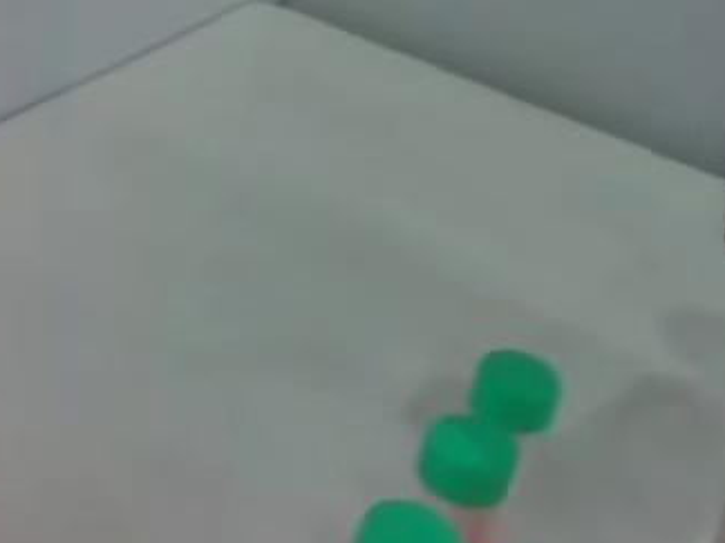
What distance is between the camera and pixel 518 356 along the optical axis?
32.3 centimetres

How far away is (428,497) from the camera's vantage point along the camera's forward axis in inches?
11.40

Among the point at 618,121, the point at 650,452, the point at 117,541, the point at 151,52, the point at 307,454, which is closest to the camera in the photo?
the point at 117,541

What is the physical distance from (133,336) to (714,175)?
1.418ft

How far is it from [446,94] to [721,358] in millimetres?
256

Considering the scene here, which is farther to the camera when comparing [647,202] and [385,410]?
[647,202]

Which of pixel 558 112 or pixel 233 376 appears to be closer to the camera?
pixel 233 376

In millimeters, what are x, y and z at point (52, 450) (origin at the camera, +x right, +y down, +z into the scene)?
(-97, 56, 428)

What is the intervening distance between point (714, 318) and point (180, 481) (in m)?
0.306

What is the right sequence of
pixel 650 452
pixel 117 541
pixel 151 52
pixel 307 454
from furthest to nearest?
pixel 151 52 → pixel 650 452 → pixel 307 454 → pixel 117 541

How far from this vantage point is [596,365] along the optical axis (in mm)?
572

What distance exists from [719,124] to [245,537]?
47.6 cm

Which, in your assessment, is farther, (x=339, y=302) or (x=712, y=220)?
(x=712, y=220)

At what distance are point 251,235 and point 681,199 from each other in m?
0.281

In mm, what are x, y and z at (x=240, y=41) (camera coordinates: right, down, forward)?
(-69, -131, 768)

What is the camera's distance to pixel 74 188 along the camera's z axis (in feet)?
1.882

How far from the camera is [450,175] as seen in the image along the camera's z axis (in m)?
0.694

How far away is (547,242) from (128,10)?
0.772 ft

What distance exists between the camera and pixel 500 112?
2.591 feet

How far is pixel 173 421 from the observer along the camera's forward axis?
0.460 metres

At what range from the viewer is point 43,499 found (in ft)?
1.342

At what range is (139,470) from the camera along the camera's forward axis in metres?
0.433

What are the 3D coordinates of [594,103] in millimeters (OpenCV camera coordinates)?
(138, -101, 815)
